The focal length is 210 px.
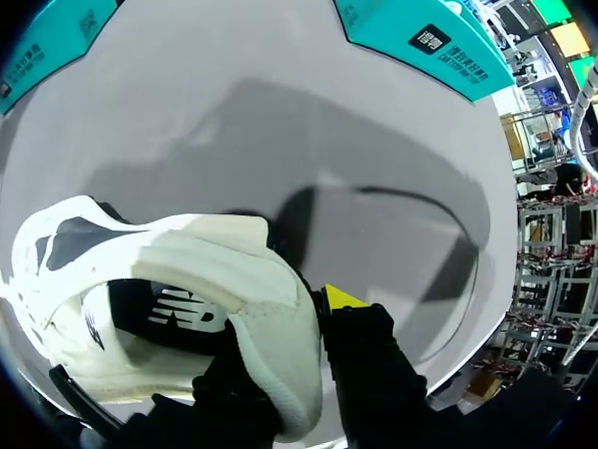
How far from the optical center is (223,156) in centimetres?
17.1

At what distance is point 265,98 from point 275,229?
5.02 inches

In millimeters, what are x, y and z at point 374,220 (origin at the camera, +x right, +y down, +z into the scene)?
(79, -3, 214)

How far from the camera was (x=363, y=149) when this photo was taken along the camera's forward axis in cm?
21.1

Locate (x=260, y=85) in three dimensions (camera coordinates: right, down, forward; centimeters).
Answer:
(-4.0, -13.9, 17.9)

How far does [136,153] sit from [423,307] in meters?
0.378

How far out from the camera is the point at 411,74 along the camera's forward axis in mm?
244

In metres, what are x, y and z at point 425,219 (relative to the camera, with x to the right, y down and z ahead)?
(0.161, -0.004, 0.239)

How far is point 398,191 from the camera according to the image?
224 millimetres

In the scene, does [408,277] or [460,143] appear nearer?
[408,277]

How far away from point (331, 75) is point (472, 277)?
399 millimetres

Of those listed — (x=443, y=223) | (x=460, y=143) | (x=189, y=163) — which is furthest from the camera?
(x=460, y=143)

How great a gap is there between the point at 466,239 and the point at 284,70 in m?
0.363

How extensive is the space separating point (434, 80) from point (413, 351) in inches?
18.07

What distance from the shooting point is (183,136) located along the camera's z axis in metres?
0.160

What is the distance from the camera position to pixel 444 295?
254mm

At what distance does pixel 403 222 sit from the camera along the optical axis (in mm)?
226

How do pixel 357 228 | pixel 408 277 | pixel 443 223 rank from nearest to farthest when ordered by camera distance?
pixel 357 228 → pixel 408 277 → pixel 443 223

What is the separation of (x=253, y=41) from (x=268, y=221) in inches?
8.30

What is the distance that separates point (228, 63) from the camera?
16.9 centimetres

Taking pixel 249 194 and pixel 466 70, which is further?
pixel 466 70

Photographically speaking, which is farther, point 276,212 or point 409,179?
point 409,179

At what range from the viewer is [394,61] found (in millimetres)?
234
